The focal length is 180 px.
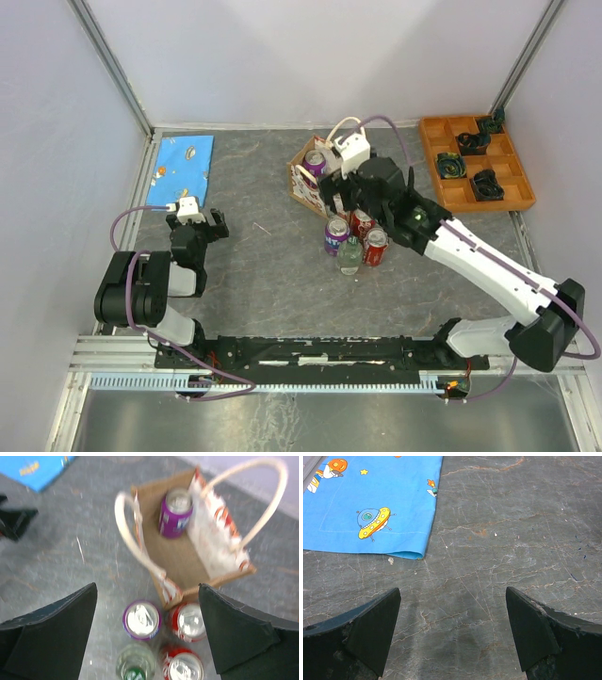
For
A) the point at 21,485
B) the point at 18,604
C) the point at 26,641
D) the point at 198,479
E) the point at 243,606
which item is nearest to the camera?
the point at 26,641

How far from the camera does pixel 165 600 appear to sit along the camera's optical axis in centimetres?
40.7

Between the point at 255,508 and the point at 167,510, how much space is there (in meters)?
0.30

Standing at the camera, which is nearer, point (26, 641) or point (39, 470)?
point (26, 641)

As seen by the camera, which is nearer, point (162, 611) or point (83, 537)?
point (162, 611)

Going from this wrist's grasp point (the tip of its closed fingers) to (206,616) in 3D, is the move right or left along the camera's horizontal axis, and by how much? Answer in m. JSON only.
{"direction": "right", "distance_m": 0.042}

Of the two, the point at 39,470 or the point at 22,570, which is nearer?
the point at 22,570

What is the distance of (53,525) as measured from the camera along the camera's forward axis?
454 millimetres

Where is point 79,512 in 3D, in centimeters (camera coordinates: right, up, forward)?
(-18.0, 14.4, 46.8)

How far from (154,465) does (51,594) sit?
17.36 inches

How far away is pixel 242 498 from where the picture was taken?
50.4 centimetres

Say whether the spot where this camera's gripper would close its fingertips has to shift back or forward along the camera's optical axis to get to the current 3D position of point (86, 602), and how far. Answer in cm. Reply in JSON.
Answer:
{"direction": "back", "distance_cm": 2.6}

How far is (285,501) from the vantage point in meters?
0.49

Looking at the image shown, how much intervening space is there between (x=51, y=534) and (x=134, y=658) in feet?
1.18

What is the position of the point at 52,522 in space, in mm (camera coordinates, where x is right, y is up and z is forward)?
(-244, 115, 456)

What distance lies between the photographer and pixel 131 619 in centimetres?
29.4

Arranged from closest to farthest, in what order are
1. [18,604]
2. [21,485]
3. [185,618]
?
[185,618] < [18,604] < [21,485]

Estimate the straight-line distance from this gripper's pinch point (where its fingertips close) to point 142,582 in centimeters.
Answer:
27.6

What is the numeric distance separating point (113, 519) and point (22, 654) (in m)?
0.43

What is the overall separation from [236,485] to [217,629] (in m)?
0.53

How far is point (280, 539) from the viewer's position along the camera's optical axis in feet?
1.56

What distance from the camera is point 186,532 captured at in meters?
0.46

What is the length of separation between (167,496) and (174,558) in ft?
0.49

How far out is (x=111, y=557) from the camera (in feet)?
1.44

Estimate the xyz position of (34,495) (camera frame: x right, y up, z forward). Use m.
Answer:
(-0.302, 0.192, 0.475)

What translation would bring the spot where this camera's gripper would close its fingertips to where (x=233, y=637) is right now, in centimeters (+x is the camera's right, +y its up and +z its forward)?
(4.3, -1.7, -6.0)

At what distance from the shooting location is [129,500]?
9.82 inches
